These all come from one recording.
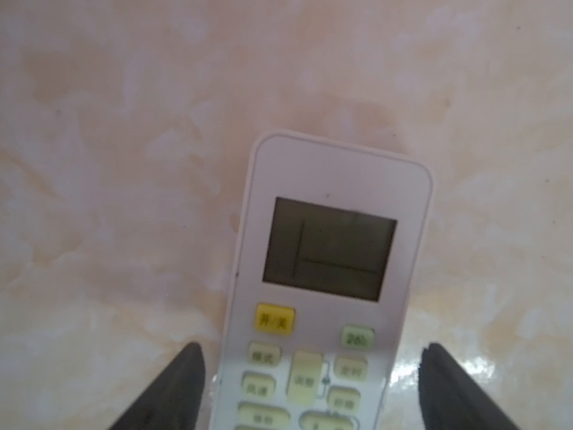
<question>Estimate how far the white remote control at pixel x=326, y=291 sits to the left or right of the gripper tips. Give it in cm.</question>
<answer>I'd say 0.6 centimeters right.</answer>
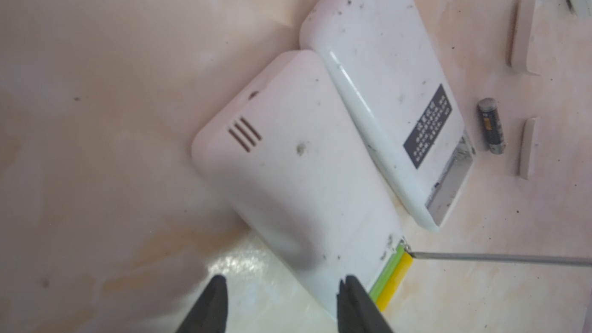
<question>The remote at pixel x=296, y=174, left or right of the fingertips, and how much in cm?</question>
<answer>Maybe 0.5 centimeters right.</answer>
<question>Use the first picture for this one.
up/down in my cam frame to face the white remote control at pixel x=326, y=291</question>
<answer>The gripper should go up.</answer>
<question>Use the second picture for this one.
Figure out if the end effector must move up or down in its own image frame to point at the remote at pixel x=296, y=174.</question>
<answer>Go up.</answer>
